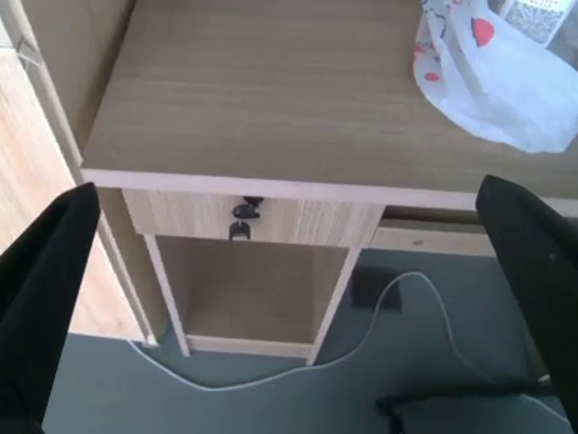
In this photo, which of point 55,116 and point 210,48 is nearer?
point 55,116

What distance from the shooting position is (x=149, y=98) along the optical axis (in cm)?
52.0

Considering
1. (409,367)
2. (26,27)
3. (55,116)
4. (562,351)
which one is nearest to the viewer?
(562,351)

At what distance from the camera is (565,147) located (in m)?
0.511

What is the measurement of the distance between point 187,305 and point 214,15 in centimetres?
57.4

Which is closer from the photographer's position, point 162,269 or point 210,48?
point 210,48

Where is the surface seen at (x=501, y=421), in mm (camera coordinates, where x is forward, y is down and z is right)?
(1054, 419, 431)

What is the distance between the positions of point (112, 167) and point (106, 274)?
323 millimetres

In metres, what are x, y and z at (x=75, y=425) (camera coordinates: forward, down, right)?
(0.959, 0.426, -0.436)

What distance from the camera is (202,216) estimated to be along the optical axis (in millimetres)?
540

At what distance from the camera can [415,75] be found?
53.8 cm

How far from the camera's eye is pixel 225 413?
3.296 feet

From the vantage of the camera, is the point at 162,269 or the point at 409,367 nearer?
the point at 162,269

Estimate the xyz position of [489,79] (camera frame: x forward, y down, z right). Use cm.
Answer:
(49.7, -13.3, 19.2)

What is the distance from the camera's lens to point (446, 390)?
107.8 centimetres

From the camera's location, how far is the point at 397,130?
52.6cm

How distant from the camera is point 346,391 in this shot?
1054 millimetres

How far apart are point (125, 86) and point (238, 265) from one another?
0.600 metres

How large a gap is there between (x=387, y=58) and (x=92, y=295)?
1.949ft

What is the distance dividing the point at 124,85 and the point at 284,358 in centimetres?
73.8

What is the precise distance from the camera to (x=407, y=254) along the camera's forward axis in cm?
127.3

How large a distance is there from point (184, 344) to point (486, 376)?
2.136 ft

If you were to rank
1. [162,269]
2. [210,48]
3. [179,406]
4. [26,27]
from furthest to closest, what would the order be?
[179,406] → [162,269] → [210,48] → [26,27]
